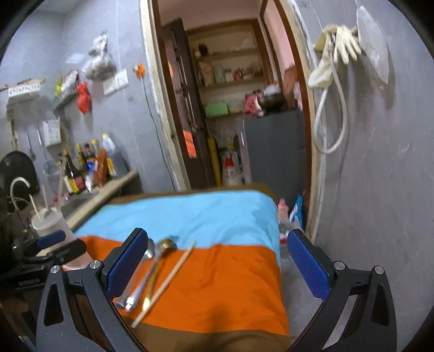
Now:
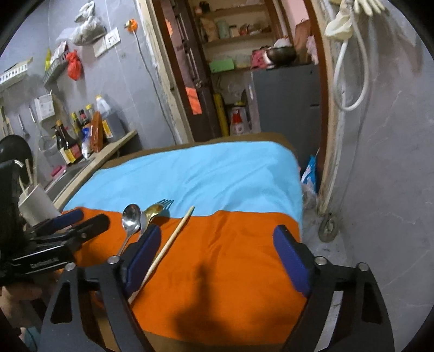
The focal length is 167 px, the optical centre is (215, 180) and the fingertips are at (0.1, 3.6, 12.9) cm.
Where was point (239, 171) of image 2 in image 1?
[230, 215]
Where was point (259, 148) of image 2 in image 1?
[246, 197]
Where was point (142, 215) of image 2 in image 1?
[156, 246]
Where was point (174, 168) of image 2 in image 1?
[178, 211]
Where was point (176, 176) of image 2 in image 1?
[180, 217]
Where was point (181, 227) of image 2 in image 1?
[187, 255]
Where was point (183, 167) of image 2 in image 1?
[186, 211]
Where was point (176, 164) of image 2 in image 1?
[179, 208]
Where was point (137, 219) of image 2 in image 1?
[150, 249]
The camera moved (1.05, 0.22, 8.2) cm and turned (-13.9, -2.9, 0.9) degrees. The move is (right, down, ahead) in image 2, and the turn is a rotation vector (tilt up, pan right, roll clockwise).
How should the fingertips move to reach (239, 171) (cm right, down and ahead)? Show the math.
Match in image 1: (230, 215)
Lens distortion: small
Corrected for the turn = (230, 215) rotated by (13.9, 2.9, -0.9) degrees = (238, 174)
Parallax in y = 174 - 171 = 3 px, too small to triangulate
Estimated depth ≈ 24.9 cm
Right of the camera = (x - centre x) × depth / focal length = (239 - 215) × 24.9 / 167 = 3.6 cm
Down from the camera = (y - centre y) × depth / focal length = (171 - 180) × 24.9 / 167 = -1.3 cm
From the fingertips = (right, down, depth) - fingertips = (3.6, -1.3, 24.9) - (0.1, 3.6, 12.9) = (3.5, -4.9, 12.0) cm
If I closed now, would that point be between the fingertips? no
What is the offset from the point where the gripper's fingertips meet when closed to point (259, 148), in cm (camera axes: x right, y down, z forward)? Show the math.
Match in image 1: (246, 197)
Lens distortion: small
Corrected for the turn = (246, 197) rotated by (13.9, 2.9, -0.9) degrees = (255, 156)
Parallax in y = 156 - 148 = 8 px, too small to triangulate
Estimated depth ≈ 27.5 cm
Right of the camera ≈ 7.5 cm
Down from the camera ≈ -5.5 cm
From the fingertips = (right, down, depth) - fingertips = (7.5, -5.5, 27.5) - (0.1, 3.6, 12.9) = (7.4, -9.1, 14.6) cm
If I closed now, would that point be between the fingertips? no
